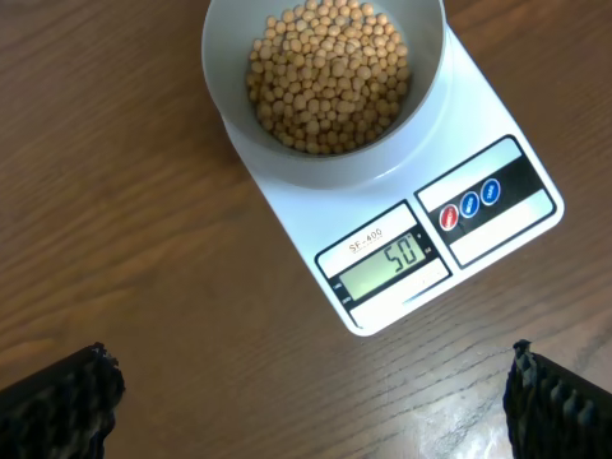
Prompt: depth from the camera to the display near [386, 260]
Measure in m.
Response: 0.255 meters.

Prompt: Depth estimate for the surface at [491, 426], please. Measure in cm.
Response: 25.8 centimeters.

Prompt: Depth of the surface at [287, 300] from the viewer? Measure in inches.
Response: 11.1 inches.

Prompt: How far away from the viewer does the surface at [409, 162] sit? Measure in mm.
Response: 250 millimeters.

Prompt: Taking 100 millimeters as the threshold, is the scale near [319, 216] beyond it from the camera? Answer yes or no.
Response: Yes.

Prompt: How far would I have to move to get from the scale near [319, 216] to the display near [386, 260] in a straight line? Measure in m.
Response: 0.050 meters.

